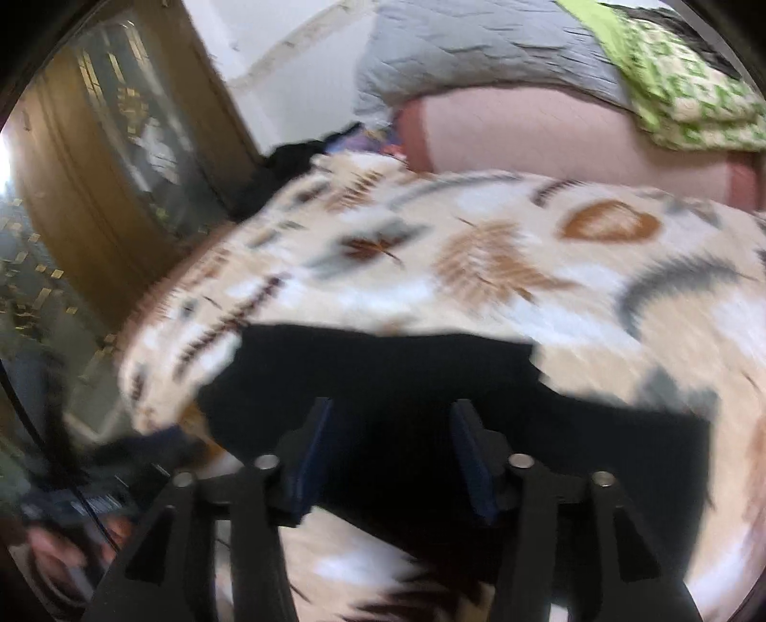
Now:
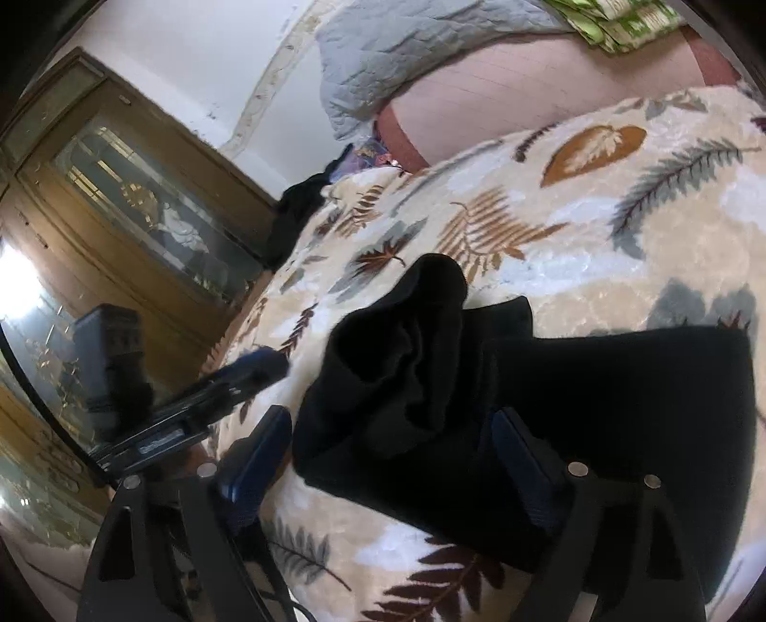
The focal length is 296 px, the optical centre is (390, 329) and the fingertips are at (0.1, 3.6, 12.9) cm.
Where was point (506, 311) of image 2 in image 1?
[516, 351]
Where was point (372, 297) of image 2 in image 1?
[359, 289]
